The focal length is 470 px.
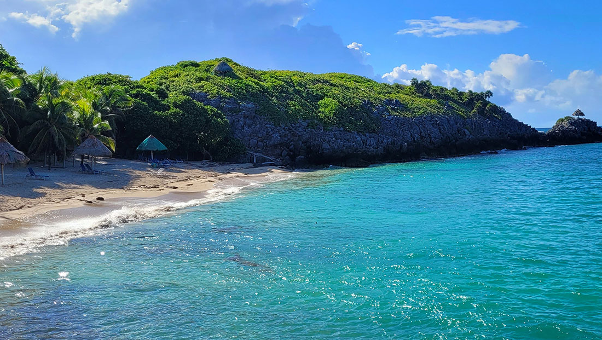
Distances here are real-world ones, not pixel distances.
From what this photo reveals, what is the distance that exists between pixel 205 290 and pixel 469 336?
6.26m

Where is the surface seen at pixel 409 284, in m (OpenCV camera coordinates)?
(2.71, 2.86, 11.57)

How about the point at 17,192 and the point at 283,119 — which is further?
the point at 283,119

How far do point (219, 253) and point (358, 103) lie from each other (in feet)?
168

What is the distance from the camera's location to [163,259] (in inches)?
578

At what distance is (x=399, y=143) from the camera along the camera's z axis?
58447mm

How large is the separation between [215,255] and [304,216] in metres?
6.96

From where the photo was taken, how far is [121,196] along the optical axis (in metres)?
27.1

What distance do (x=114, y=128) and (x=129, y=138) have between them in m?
2.58

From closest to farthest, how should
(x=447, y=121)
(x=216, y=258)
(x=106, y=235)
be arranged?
(x=216, y=258) → (x=106, y=235) → (x=447, y=121)

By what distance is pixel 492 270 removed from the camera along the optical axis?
40.5 feet

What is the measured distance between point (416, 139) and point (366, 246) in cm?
4710

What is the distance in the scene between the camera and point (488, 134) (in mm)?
71109

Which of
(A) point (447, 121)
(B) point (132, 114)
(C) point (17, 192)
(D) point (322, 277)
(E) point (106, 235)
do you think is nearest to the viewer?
(D) point (322, 277)

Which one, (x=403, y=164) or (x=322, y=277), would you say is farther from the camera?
(x=403, y=164)

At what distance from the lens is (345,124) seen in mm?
58503

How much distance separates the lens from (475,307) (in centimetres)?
992

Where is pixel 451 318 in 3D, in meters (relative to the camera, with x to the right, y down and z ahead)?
(3.09, 3.05, 9.44)

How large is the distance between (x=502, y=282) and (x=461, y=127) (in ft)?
193

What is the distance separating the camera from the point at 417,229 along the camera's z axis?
707 inches

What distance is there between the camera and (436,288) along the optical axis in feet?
36.8

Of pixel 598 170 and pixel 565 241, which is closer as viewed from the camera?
pixel 565 241

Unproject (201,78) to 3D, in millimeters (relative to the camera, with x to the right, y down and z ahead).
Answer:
(-11981, -11210, 59440)
